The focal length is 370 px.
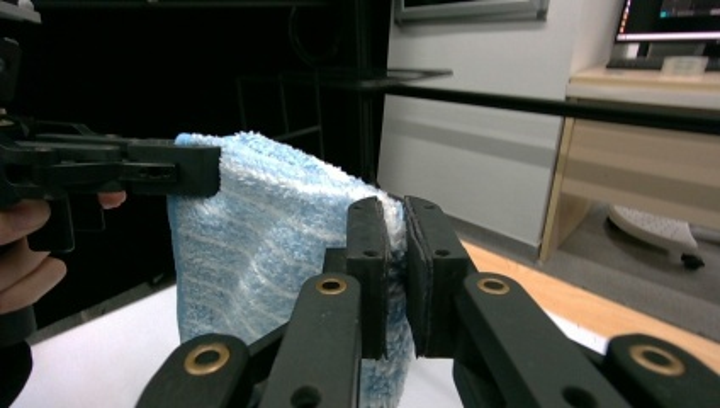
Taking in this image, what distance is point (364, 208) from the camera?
4.11 inches

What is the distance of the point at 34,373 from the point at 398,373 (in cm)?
44.1

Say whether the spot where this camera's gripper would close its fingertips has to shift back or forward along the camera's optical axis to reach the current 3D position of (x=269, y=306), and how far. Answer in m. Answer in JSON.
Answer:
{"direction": "forward", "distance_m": 0.032}

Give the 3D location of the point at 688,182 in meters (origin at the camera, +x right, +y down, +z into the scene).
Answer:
(1.006, -0.064, 1.119)

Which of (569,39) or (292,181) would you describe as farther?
(569,39)

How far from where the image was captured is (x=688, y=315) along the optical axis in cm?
122.8

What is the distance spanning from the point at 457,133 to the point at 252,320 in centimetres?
154.4

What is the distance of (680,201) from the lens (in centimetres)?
114.8

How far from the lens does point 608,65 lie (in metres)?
1.30

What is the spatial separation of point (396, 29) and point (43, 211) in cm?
167.4

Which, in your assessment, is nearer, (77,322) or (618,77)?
(618,77)

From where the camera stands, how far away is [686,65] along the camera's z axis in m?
1.10

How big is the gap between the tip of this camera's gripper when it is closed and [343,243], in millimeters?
20

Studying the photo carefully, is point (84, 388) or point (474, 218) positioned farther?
point (474, 218)

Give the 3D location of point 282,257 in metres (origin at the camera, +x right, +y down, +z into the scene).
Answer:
(-0.029, 0.020, 0.139)

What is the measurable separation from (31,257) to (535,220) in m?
1.55

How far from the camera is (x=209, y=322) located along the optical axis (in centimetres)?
18.1

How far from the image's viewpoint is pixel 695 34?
1267 millimetres

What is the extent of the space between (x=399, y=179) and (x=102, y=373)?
5.383 ft

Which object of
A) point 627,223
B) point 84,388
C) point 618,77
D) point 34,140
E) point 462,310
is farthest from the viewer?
point 627,223

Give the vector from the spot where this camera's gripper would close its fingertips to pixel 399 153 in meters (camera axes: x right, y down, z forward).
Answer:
(0.195, -0.257, 1.743)

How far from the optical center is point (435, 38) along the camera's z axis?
1.50 meters

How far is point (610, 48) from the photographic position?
1.44m

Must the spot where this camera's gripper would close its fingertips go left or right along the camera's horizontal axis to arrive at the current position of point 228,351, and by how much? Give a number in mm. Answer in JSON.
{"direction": "left", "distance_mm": 29}

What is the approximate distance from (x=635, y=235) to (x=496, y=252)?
593mm

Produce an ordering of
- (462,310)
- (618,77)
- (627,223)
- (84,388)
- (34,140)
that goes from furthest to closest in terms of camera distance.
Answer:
(627,223)
(618,77)
(84,388)
(34,140)
(462,310)

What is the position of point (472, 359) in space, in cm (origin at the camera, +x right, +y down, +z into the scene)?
(2.2, 3.0, 7.0)
